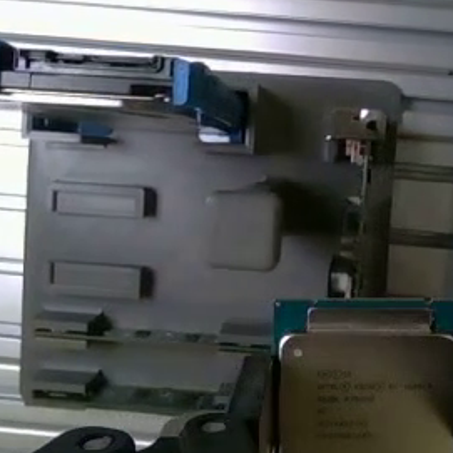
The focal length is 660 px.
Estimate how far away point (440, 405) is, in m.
0.135
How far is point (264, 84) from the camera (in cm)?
38.2
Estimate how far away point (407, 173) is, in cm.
38.9
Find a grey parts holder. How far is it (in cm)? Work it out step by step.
Position in the image: (167, 239)
Edges: (26, 239), (387, 247)
Apparent span = sqrt((387 - 26)**2 + (247 - 239)**2) = 361 px
Actual span ~ 21.2 cm
Distance = focal length * actual span / apparent span = 660 * 21.2 / 361 = 38.8 cm
